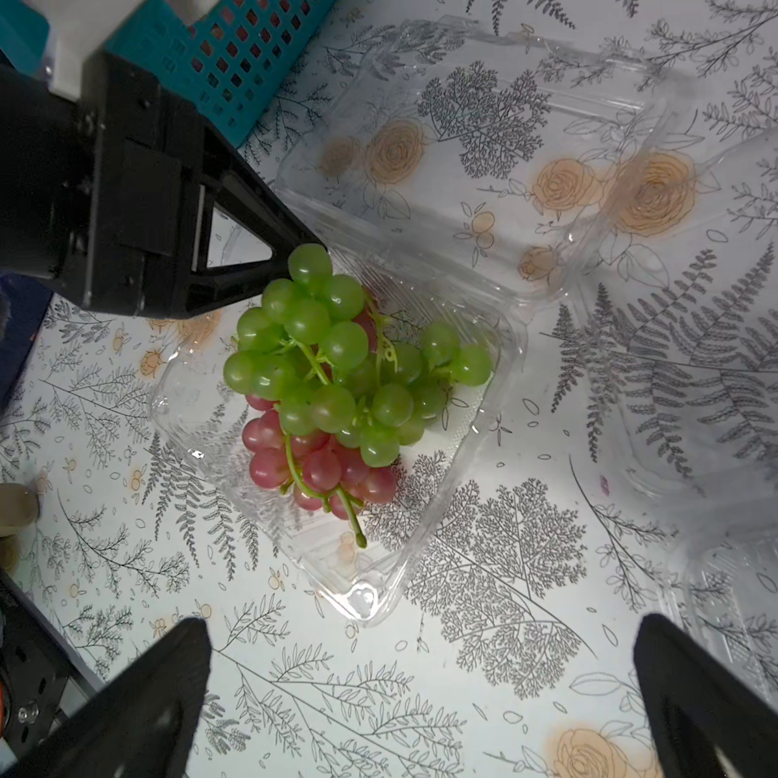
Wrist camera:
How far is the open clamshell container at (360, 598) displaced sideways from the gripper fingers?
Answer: Probably 1.2 inches to the left.
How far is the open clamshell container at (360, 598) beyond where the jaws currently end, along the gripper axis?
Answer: Approx. 4.0 inches.
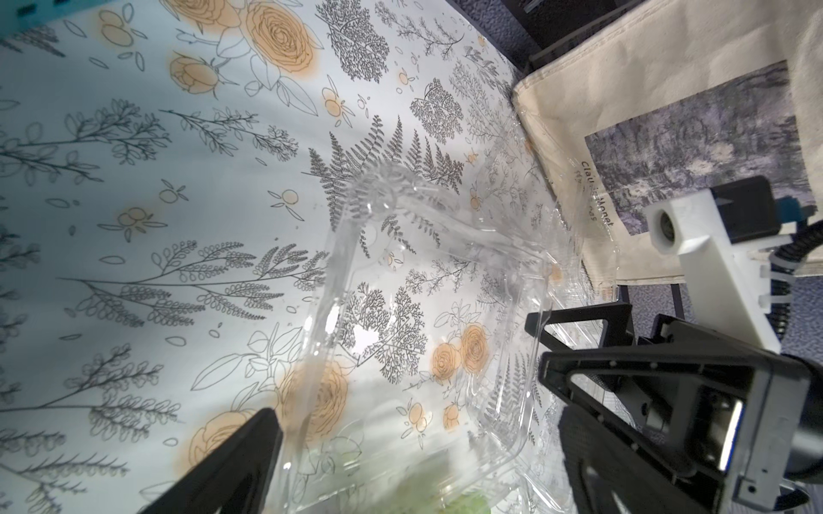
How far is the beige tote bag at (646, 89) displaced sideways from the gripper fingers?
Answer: Probably 9.7 inches to the right.
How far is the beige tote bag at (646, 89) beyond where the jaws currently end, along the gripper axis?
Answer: Approx. 11.3 inches.
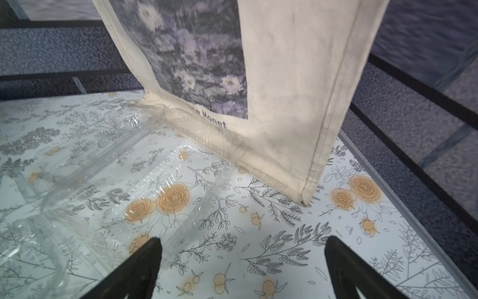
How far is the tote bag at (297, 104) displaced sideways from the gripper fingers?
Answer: Probably 2.1 inches to the right.
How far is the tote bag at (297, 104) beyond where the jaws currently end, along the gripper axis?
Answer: Approx. 4.1 inches.
